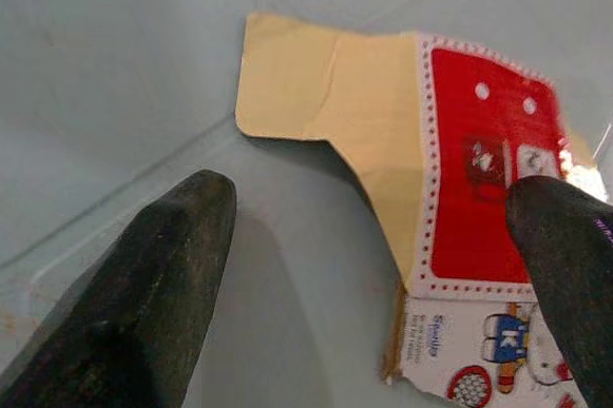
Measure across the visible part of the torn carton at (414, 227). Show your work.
Real span ≈ 10.0 cm
Endpoints: (406, 376), (425, 35)
Span in pixels = √((425 − 406)² + (376 − 35)²) = 342 px
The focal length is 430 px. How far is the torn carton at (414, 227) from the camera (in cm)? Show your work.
Distance = focal length × real span / span in pixels = 430 × 10.0 / 342 = 12.6 cm
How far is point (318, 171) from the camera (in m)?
0.12
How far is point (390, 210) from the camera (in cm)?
11.7
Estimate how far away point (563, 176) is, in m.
0.15
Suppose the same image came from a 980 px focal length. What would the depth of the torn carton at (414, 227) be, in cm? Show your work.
Distance = focal length × real span / span in pixels = 980 × 10.0 / 342 = 28.7 cm
